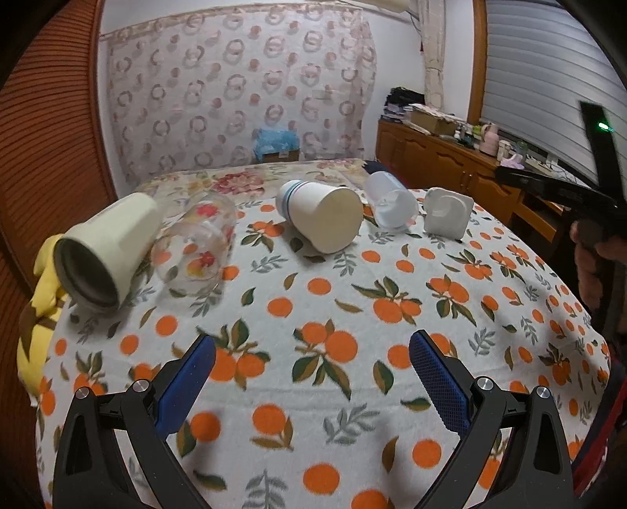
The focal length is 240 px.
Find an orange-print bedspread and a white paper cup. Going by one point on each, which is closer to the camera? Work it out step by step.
Orange-print bedspread: pixel (312, 408), depth ~ 13.4 cm
White paper cup: pixel (327, 214), depth ~ 22.5 cm
Comparison: 13.4 < 22.5
Closer: orange-print bedspread
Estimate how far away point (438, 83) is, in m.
1.442
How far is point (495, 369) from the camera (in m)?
0.146
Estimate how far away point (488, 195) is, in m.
1.100
